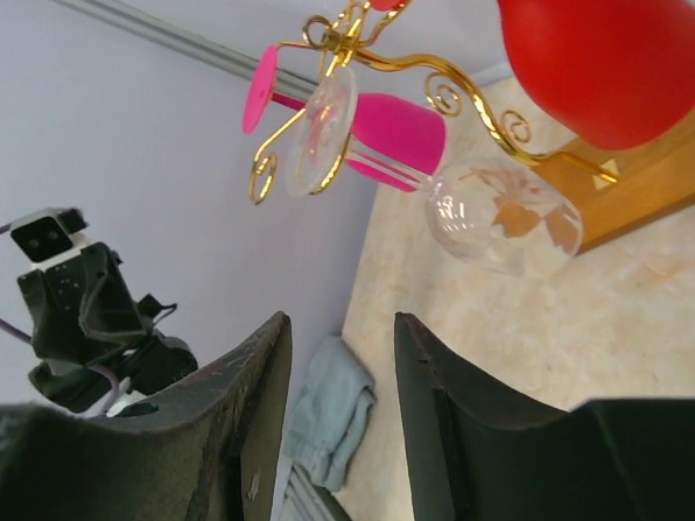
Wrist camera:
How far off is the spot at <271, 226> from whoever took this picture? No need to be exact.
88 centimetres
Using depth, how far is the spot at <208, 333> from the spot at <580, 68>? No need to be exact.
77 centimetres
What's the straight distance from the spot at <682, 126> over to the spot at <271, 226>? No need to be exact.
66 centimetres
